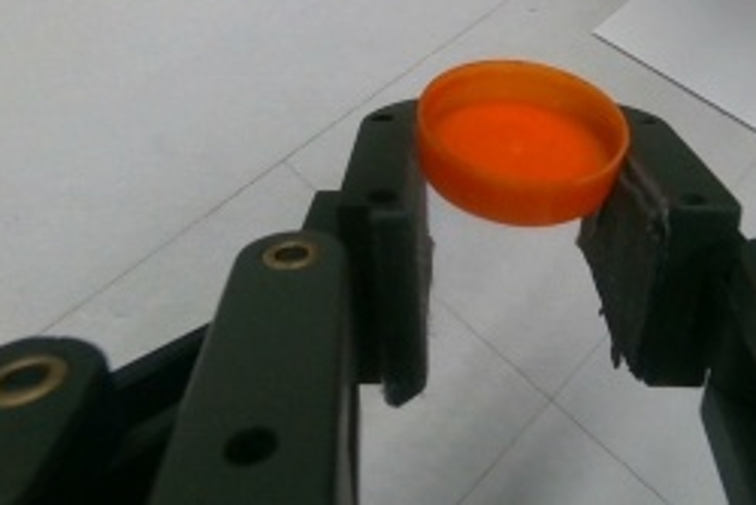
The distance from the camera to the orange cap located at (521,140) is 4 inches.
